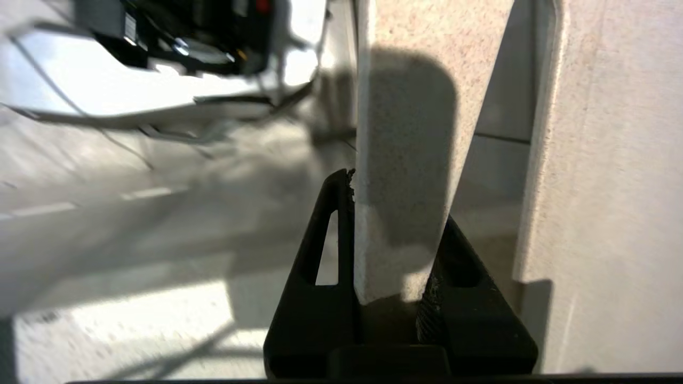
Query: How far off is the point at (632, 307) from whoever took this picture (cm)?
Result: The depth is 19.2 cm.
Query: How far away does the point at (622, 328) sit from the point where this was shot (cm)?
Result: Estimated at 19.5 cm.
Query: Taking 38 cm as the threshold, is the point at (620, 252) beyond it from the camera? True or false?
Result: false
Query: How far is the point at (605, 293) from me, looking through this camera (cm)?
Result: Estimated at 18.7 cm.
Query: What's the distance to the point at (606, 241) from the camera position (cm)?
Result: Its depth is about 18.4 cm.
